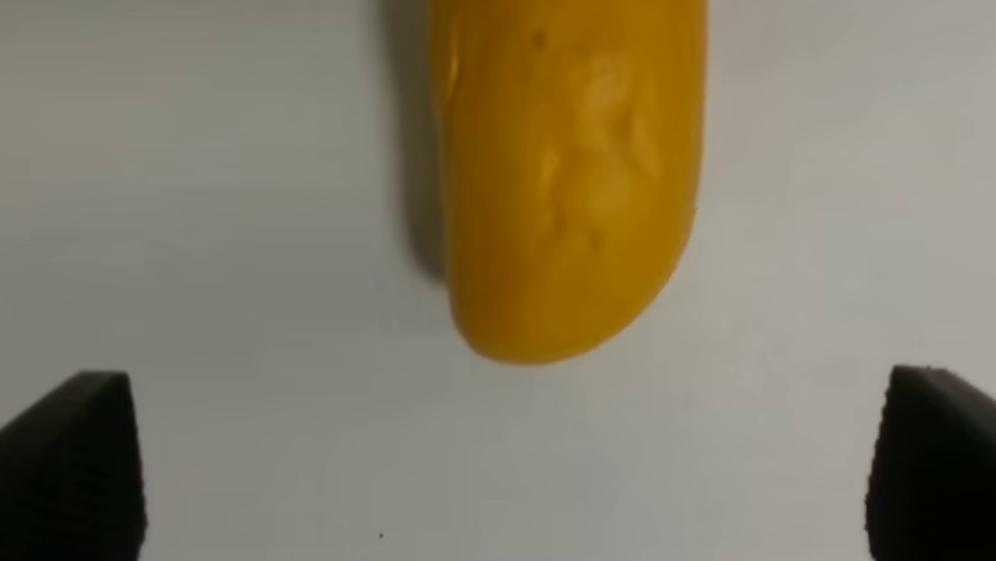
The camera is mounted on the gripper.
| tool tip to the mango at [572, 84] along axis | 4.2 inches |
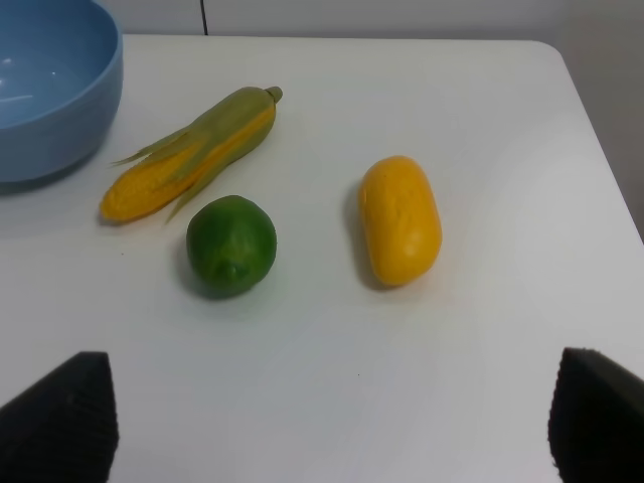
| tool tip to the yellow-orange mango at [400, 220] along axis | 12.4 inches |
